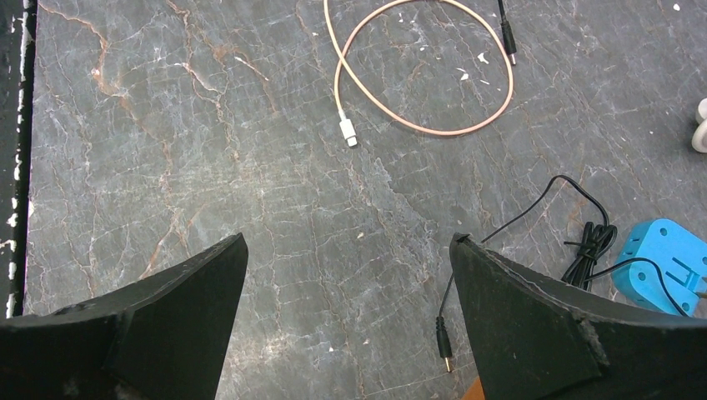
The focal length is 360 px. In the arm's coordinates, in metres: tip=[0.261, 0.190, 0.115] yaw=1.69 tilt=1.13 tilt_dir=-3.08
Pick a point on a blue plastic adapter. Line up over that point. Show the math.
Blue plastic adapter: at (663, 262)
Going straight down, the gripper lands at: (332, 261)
Offset right in the picture ≈ 0.237 m
Offset up in the picture ≈ -0.003 m
Picture right, in the arm's axes = (cos(yaw), sin(yaw)) = (cos(1.69), sin(1.69)) = (-0.119, 0.993)
Picture up, in the arm's axes = (-sin(yaw), cos(yaw)) = (-0.993, -0.119)
Move = offset right * picture right + offset up * picture up = 0.237 * (-0.119, 0.993) + (-0.003) * (-0.993, -0.119) = (-0.025, 0.236) m
New position = tip + move = (0.261, 0.190) + (-0.025, 0.236) = (0.236, 0.426) m
Length of the move = sqrt((-0.025)^2 + 0.236^2) = 0.237 m
Lined up before moving (within 0.02 m)? 0.237 >= 0.02, so no
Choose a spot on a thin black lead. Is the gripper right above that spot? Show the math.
Thin black lead: at (442, 332)
Going straight down, the gripper lands at: (332, 261)
Offset right in the picture ≈ 0.075 m
Offset up in the picture ≈ -0.049 m
Picture right, in the arm's axes = (cos(yaw), sin(yaw)) = (cos(1.69), sin(1.69)) = (-0.119, 0.993)
Picture up, in the arm's axes = (-sin(yaw), cos(yaw)) = (-0.993, -0.119)
Move = offset right * picture right + offset up * picture up = 0.075 * (-0.119, 0.993) + (-0.049) * (-0.993, -0.119) = (0.040, 0.080) m
New position = tip + move = (0.261, 0.190) + (0.040, 0.080) = (0.301, 0.270) m
Length of the move = sqrt(0.040^2 + 0.080^2) = 0.089 m
Lined up (within 0.02 m)? 0.089 >= 0.02, so no
